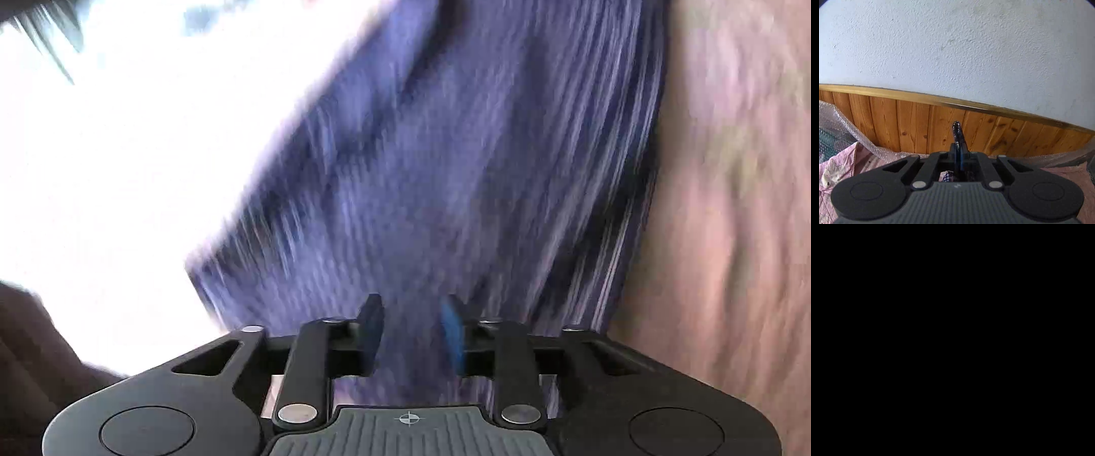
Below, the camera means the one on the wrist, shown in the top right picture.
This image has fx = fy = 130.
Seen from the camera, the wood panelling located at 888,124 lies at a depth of 33 centimeters.
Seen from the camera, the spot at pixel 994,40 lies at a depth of 22 centimeters.
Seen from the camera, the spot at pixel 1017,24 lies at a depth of 20 centimeters.
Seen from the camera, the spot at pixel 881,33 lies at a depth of 20 centimeters.
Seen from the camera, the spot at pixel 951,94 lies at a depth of 28 centimeters.
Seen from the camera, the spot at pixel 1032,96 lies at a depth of 28 centimeters.
